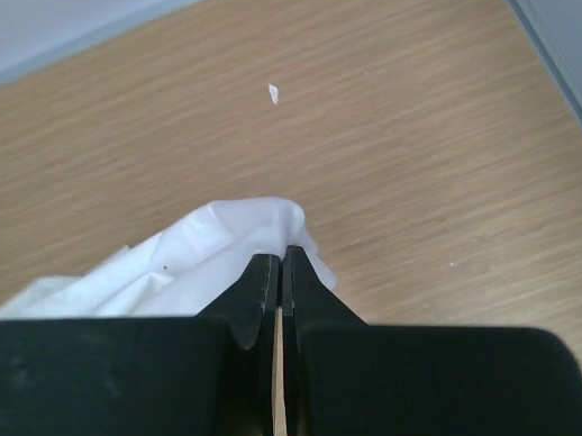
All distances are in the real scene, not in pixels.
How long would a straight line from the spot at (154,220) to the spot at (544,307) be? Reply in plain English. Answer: I get 43.8 cm.
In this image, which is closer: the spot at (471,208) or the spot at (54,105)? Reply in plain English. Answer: The spot at (471,208) is closer.
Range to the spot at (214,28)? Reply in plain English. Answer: 59.0 cm from the camera.
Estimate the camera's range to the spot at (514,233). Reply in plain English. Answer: That's 45.4 cm.
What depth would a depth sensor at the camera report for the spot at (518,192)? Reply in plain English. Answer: The depth is 46.2 cm.
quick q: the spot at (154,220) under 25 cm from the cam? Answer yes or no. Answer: No.
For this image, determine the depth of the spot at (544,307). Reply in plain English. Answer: 43.4 cm.
